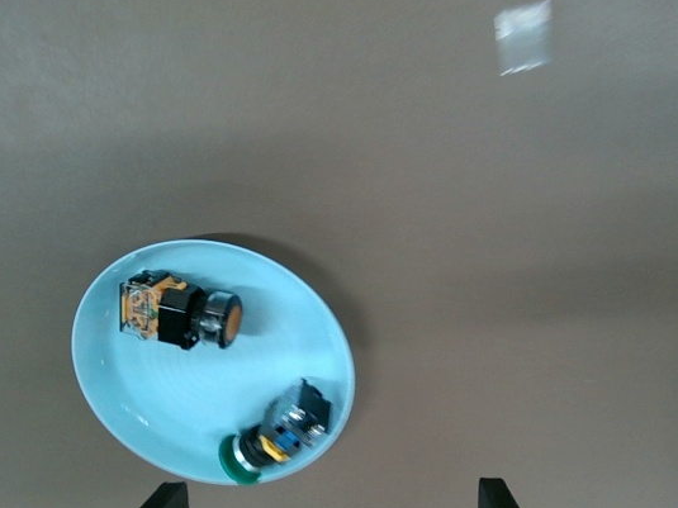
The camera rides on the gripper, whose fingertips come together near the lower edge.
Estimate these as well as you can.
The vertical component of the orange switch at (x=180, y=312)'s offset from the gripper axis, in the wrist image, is 46 millimeters up.
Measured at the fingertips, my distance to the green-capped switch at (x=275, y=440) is 165 millimeters.
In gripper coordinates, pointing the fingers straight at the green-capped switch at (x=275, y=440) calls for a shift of 50 millimeters left and 40 millimeters down.
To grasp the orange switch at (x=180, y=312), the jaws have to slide left.
